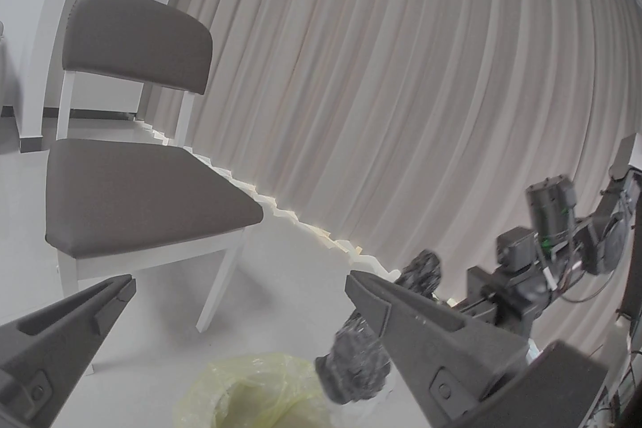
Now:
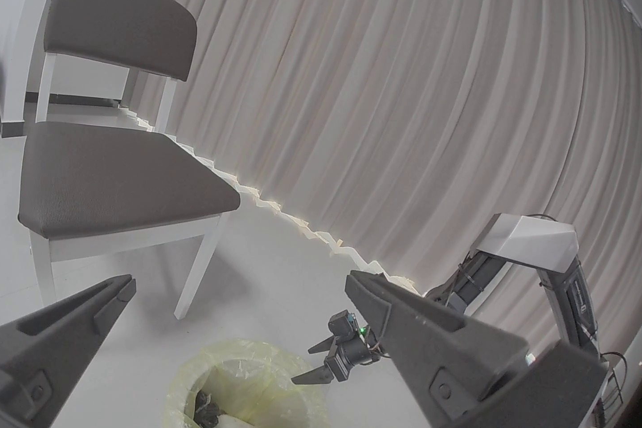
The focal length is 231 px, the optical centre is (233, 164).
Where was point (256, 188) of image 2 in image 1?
[274, 197]
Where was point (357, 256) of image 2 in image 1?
[377, 264]
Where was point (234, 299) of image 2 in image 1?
[255, 310]
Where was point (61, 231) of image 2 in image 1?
[88, 251]
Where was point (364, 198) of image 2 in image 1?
[384, 205]
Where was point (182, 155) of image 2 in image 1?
[200, 167]
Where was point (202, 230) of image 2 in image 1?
[224, 245]
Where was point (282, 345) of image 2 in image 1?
[304, 357]
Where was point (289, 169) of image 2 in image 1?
[307, 178]
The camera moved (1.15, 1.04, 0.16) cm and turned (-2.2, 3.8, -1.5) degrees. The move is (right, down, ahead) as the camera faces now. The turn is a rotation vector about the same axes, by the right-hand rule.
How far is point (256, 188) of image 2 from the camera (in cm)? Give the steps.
Same point in image 1: (274, 197)
Lens distortion: small
With the camera's turn undone = (274, 197) rotated by (2.2, -3.8, 1.5) degrees = (257, 189)
Shift in x = 257 − 256 = 1 px, too small to triangulate
Depth ≈ 161.7 cm
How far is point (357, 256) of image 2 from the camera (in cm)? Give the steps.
Same point in image 1: (377, 264)
Lens distortion: too large to triangulate
Depth ≈ 125.9 cm
